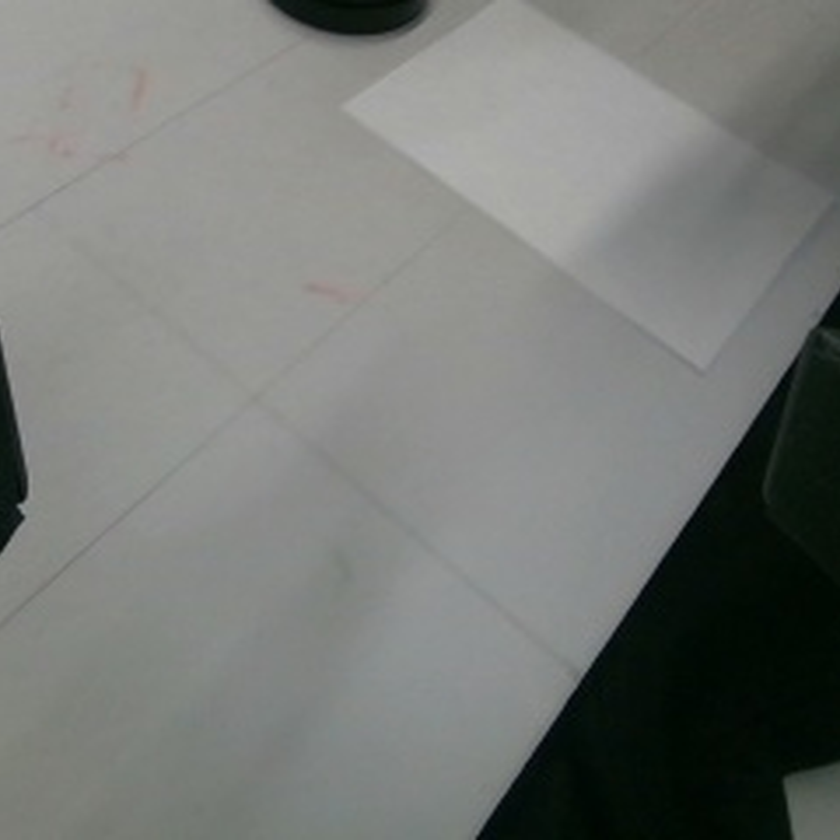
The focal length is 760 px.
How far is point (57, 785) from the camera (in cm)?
15.7
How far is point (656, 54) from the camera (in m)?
0.298
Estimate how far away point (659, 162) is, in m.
0.269
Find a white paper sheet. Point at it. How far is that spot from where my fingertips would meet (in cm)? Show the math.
Where the fingertips would meet: pixel (376, 387), depth ≈ 10.8 cm
White paper sheet: pixel (624, 183), depth ≈ 26.2 cm
Ahead = object depth - fingertip depth = 26.2 - 10.8 = 15.4 cm
Right of the fingertips ≈ 9.2 cm
Down from the fingertips ≈ -7.7 cm
Distance = √(ahead² + right² + down²) = √(15.4² + 9.2² + (-7.7)²) = 19.5 cm
